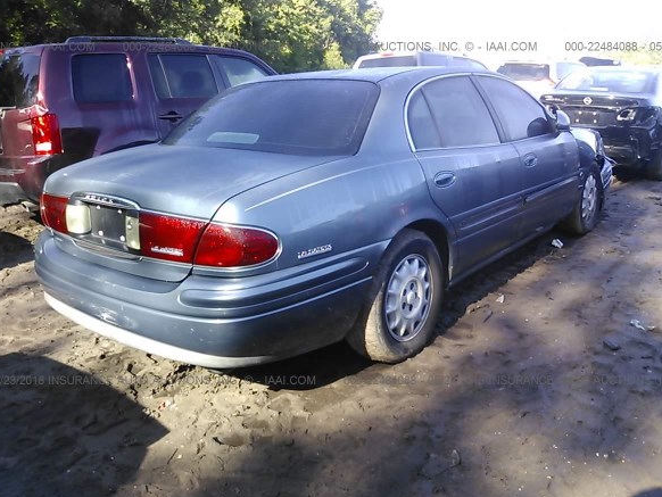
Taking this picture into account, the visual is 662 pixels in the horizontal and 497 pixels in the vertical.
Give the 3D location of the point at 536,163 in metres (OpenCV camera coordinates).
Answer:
(1.53, -0.63, 4.38)

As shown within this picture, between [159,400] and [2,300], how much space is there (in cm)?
194

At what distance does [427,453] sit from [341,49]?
31.2m

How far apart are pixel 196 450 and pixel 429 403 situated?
114cm

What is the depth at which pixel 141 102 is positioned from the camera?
5.57 meters

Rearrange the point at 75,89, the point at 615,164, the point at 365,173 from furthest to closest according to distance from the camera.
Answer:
the point at 615,164, the point at 75,89, the point at 365,173

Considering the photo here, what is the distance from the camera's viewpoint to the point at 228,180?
2.64 m

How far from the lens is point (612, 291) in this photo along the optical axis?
14.1 ft

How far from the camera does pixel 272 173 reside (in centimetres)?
270

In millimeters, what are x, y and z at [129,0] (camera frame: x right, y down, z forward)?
(-4536, -5572, 13282)

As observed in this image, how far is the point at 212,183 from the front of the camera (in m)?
2.62

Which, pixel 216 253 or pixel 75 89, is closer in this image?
pixel 216 253

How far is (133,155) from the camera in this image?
321 cm

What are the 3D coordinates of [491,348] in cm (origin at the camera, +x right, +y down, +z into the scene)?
(95, 59, 348)

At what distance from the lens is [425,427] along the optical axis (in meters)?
2.76

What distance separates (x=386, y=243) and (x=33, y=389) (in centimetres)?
199

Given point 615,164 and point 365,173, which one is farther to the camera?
point 615,164

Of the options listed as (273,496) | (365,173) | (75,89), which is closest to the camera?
(273,496)

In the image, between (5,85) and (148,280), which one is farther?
(5,85)

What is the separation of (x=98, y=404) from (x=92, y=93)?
3276 mm

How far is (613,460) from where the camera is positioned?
2.50 metres

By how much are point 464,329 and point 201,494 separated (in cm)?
198

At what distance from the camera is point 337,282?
2755 mm
